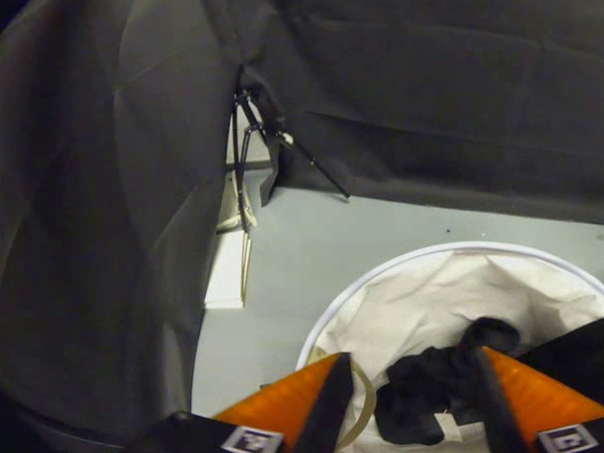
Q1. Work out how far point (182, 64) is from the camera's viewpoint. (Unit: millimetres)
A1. Maybe 601 millimetres.

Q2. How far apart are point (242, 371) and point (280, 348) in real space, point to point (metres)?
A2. 0.159 metres

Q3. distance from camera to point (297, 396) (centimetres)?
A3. Maybe 10.9 centimetres.

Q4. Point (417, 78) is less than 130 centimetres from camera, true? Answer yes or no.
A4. Yes

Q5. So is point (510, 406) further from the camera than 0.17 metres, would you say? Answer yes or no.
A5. No

